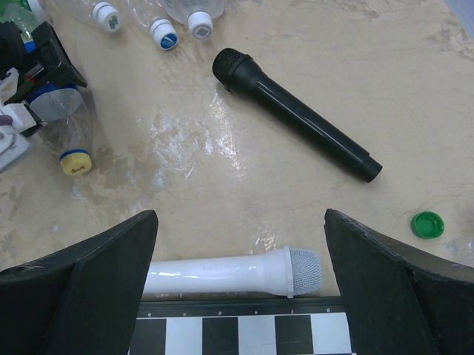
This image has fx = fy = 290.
Which gripper side, left or right, should face away from the blue label at (168, 42) for a sideways push, as the camera sees it?
A: right
B: left
Answer:
A
If the wrist camera were aimed at the bottle at (147, 12), which way should it pan to aim at the black microphone at (235, 69), left or right?
A: left
B: right
Answer:
B
Printed on a clear overhead transparency and flipped over, which side of the black microphone at (235, 69) would the yellow cap at (76, 163) show up on, left or right?
A: right
B: left
Answer:
A
If the blue label at (168, 42) were spun around to face directly toward the yellow cap at (76, 163), which side of the picture would it be facing, right or left?
A: left
B: right
Answer:
A
To slip past the bottle at (147, 12) without contact, should the gripper travel along the left or right part of the frame?
A: right
B: left
Answer:
A
